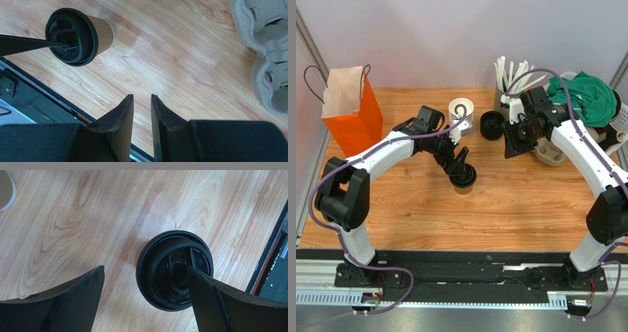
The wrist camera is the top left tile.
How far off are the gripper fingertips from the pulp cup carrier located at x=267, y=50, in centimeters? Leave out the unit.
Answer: 19.1
